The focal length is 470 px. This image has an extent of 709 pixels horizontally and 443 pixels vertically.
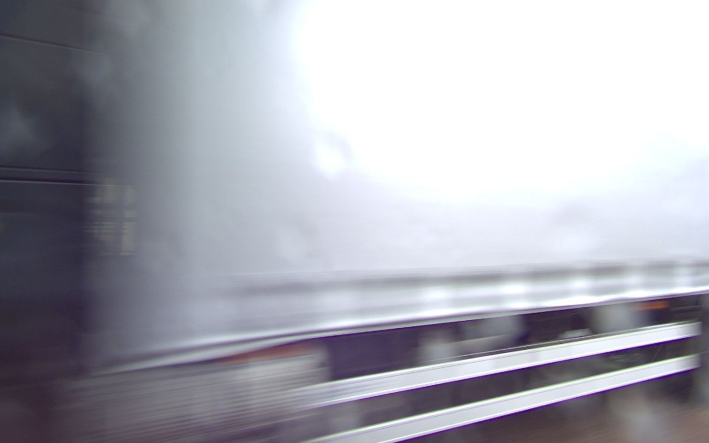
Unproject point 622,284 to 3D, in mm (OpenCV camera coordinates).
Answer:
(1874, 425, 3312)

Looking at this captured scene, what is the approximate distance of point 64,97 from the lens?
1652mm

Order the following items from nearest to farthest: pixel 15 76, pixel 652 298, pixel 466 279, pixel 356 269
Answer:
pixel 15 76, pixel 356 269, pixel 466 279, pixel 652 298

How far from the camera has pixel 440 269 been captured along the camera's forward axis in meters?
2.42

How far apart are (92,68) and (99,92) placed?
98 millimetres

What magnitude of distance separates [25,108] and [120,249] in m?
0.56

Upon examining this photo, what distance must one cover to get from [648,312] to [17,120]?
3770mm

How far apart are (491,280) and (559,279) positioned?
0.54 m

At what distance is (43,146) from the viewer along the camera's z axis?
164 centimetres

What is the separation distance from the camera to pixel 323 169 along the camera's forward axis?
6.94ft

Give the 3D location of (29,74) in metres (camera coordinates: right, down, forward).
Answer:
(-1.12, -0.49, 1.60)

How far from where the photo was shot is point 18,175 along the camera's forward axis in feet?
5.29

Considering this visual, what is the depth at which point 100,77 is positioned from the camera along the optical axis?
1.72 m

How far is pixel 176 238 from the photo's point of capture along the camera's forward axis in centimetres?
184

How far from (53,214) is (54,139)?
0.84ft

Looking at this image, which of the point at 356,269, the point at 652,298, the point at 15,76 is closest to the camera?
the point at 15,76

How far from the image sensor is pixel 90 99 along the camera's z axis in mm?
1691

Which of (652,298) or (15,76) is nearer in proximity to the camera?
(15,76)

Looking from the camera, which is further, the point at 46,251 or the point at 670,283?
the point at 670,283

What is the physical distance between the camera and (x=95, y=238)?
170cm

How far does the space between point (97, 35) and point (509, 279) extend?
2.28m

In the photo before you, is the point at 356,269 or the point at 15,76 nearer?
the point at 15,76

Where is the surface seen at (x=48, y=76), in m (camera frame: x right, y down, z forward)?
(-1.06, -0.48, 1.61)
